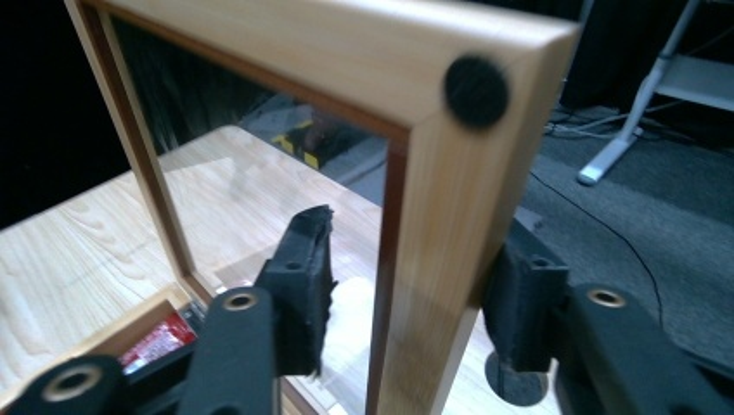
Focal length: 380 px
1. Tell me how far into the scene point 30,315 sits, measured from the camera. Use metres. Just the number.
0.371
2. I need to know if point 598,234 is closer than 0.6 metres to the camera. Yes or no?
No
